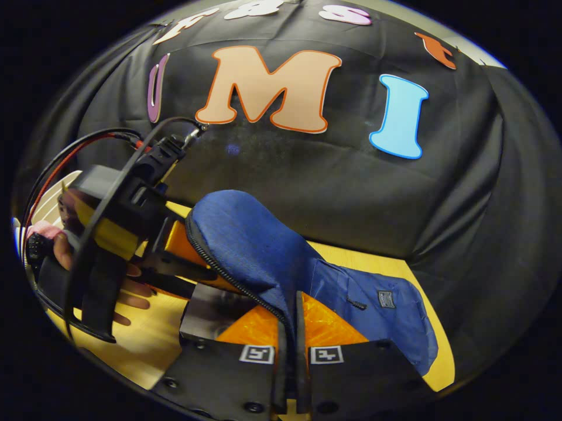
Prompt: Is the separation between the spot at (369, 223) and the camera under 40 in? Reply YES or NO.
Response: YES

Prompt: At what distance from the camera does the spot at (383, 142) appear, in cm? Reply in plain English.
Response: From the viewpoint of this photo, the spot at (383, 142) is 42.4 cm away.

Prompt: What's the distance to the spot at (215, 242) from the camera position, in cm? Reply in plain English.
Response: Measured from the camera, the spot at (215, 242) is 10.3 cm away.

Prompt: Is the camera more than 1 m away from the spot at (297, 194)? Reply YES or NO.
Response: NO

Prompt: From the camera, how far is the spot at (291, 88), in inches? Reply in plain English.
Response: Looking through the camera, the spot at (291, 88) is about 15.5 in away.

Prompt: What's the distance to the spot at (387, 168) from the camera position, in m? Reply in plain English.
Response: From the viewpoint of this photo, the spot at (387, 168) is 0.449 m away.

